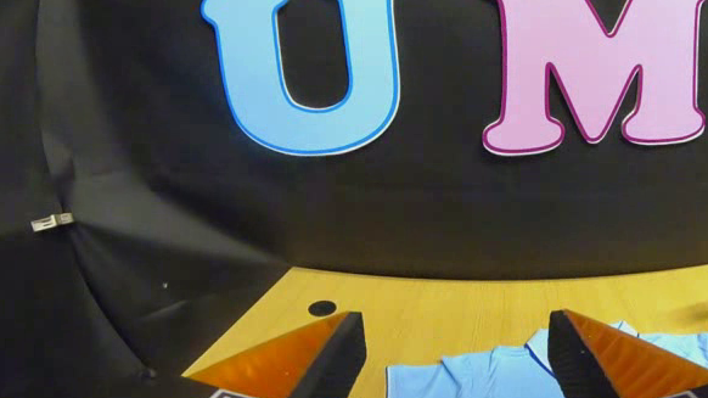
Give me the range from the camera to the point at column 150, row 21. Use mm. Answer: 564 mm
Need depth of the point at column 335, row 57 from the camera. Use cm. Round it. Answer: 50 cm
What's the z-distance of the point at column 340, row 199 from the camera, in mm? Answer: 633 mm
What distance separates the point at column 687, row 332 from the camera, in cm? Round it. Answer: 40 cm
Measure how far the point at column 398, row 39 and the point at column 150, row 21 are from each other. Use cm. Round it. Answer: 46 cm
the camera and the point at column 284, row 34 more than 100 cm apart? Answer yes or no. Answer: no
